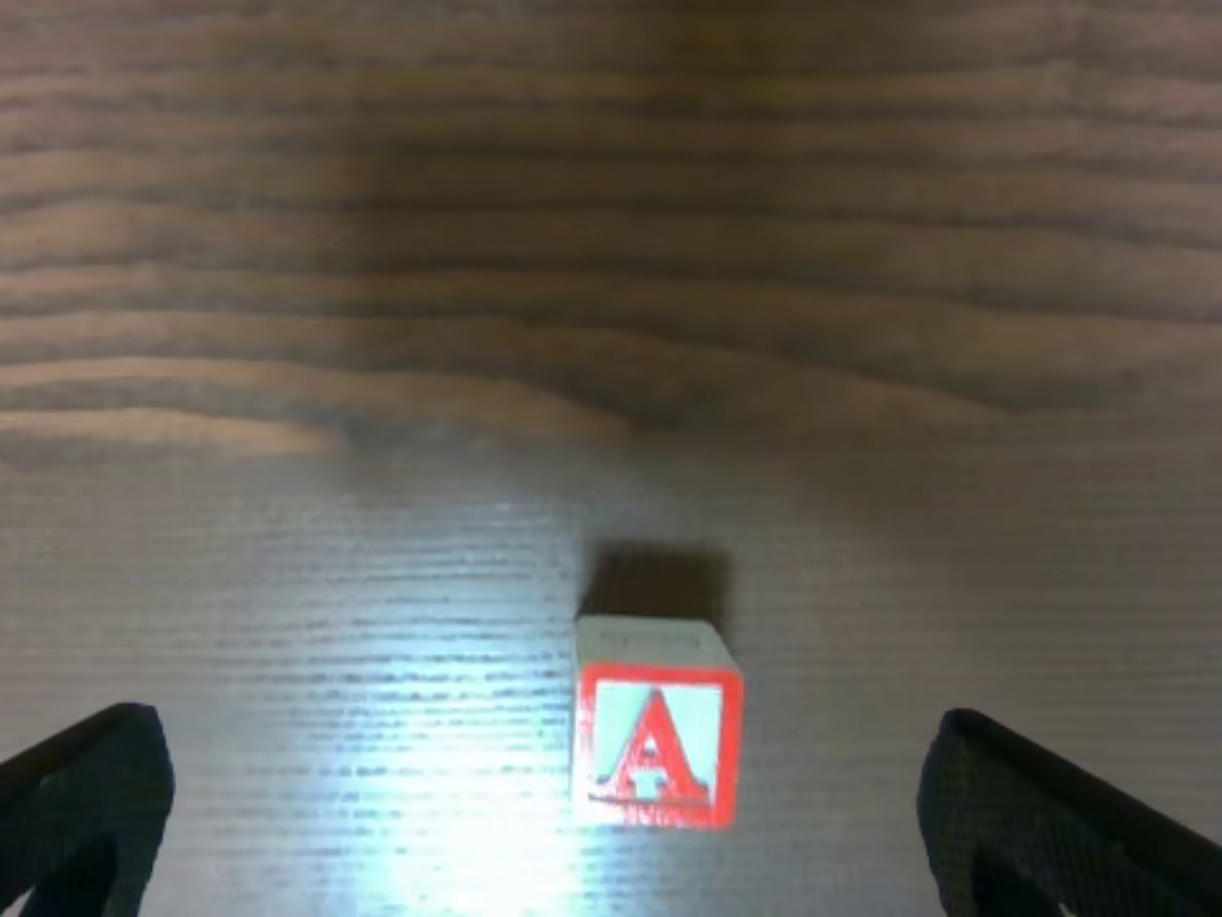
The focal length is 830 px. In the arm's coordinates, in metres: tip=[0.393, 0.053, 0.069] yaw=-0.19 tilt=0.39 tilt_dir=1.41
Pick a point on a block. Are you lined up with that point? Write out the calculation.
Block: pixel (660, 676)
Where the gripper would land: (537, 595)
Offset right in the picture: about 0.022 m
Offset up in the picture: about -0.008 m
Picture right, in the arm's axes = (cos(yaw), sin(yaw)) = (cos(-0.19), sin(-0.19)) = (0.982, -0.189)
Picture up, in the arm's axes = (-sin(yaw), cos(yaw)) = (0.189, 0.982)
Move = offset right * picture right + offset up * picture up = 0.022 * (0.982, -0.189) + (-0.008) * (0.189, 0.982) = (0.020, -0.012) m
Goal = tip + move = (0.393, 0.053) + (0.020, -0.012) = (0.413, 0.041) m
Length of the move = sqrt(0.020^2 + (-0.012)^2) = 0.023 m
Lined up (within 0.02 m)? 0.023 >= 0.02, so no
